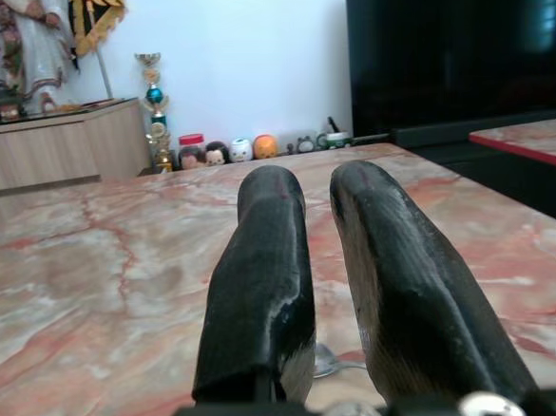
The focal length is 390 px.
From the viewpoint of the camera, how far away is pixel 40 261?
1.806 ft

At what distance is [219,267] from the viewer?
2.84 inches

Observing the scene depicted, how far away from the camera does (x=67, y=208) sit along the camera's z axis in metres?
0.781

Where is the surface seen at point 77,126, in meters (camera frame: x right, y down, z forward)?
(-0.515, -0.210, 0.981)

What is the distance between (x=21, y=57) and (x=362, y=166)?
1.435 m

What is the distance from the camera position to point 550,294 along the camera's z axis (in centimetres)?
34.4

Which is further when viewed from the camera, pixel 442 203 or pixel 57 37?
pixel 57 37

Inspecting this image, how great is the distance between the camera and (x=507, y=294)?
35.1 centimetres

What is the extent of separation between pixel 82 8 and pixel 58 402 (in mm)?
1458

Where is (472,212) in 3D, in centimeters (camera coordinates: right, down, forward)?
(27.1, 0.6, 52.8)

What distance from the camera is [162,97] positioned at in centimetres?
147.1

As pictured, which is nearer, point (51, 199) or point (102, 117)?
point (51, 199)

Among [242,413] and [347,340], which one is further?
[347,340]

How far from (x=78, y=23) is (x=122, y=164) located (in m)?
0.611

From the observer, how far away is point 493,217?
19.85 inches

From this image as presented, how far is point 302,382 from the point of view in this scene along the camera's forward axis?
0.241 ft

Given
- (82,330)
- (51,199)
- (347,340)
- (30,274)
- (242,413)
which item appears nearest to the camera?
(242,413)

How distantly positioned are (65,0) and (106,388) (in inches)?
58.16

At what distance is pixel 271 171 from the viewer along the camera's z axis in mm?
97

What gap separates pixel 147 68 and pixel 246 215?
1527 mm

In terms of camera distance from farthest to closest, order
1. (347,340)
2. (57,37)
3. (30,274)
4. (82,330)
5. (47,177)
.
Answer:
1. (57,37)
2. (47,177)
3. (30,274)
4. (82,330)
5. (347,340)

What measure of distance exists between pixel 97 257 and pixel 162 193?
10.87 inches

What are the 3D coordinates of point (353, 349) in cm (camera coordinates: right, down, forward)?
(6.1, 11.4, 31.0)
